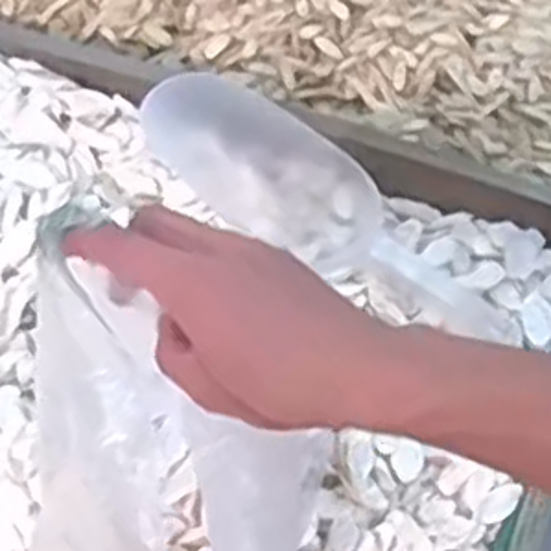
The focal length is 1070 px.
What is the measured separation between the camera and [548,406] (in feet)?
1.359

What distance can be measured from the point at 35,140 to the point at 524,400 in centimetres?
51.9

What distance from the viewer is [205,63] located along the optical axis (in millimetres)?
847

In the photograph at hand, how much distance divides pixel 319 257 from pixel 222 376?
12.89 inches

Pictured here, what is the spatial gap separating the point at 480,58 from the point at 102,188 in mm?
310

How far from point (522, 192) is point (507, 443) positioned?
384mm

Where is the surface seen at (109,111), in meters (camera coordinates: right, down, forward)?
(-0.124, -0.122, 0.836)

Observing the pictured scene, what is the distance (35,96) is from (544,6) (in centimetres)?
41.2

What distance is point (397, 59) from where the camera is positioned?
2.760ft

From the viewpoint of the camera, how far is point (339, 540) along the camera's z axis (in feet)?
2.264

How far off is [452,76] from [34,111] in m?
0.318

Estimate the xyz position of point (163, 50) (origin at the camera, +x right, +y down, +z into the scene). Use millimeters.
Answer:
(-86, -173, 862)

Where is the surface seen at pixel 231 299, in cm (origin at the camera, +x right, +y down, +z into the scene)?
(-1.8, 1.0, 45.0)

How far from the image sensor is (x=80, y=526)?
65.4 centimetres

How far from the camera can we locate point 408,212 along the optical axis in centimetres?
79.7

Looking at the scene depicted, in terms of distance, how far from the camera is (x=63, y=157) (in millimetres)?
831

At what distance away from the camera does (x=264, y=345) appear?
445mm

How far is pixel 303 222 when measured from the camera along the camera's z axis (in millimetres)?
790
